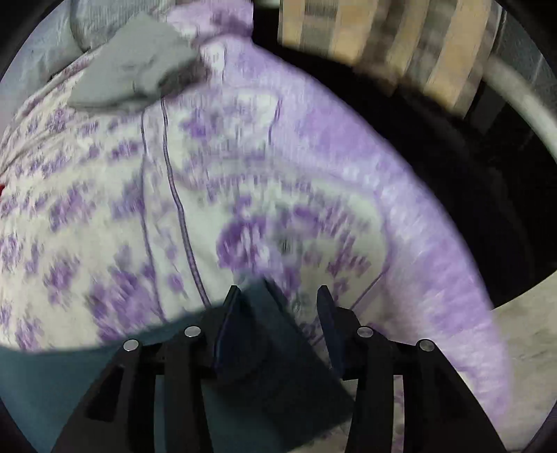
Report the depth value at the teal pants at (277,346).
0.110m
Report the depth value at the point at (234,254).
0.139m
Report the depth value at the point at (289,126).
0.210m
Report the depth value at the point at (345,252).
0.142m
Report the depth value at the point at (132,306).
0.116m
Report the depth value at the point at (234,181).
0.168m
